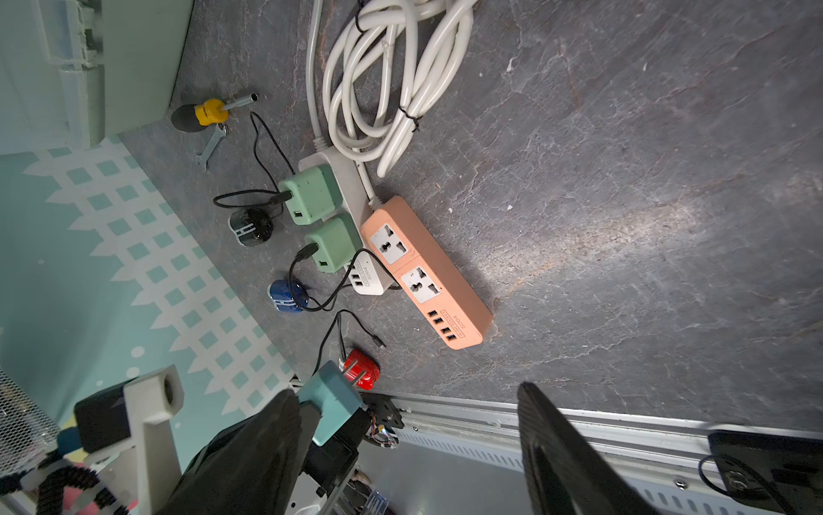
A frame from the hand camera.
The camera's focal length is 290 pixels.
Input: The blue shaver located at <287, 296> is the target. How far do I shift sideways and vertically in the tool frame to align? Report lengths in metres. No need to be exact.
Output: 0.20 metres to the left, then 0.19 metres down
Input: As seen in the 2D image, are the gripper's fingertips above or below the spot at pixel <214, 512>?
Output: above
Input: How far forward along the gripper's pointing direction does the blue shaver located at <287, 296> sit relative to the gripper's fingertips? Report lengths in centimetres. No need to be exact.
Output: 33 centimetres
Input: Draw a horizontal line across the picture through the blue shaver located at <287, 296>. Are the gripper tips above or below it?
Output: below
